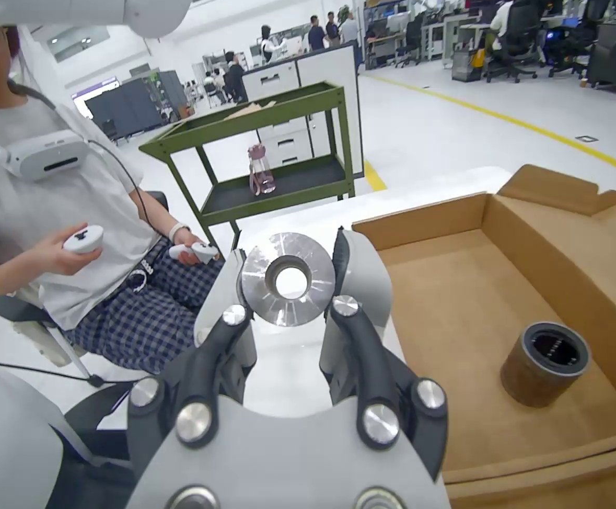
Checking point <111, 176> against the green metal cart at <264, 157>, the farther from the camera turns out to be the green metal cart at <264, 157>.
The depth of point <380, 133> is two hundred sixty-five centimetres.
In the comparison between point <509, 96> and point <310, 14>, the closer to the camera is point <509, 96>.
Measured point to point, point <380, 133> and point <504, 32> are two hundred thirty centimetres apart.
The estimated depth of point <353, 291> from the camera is ten centimetres.
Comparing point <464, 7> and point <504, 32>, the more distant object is point <464, 7>.
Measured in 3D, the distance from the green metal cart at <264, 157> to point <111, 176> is sixty-five centimetres.
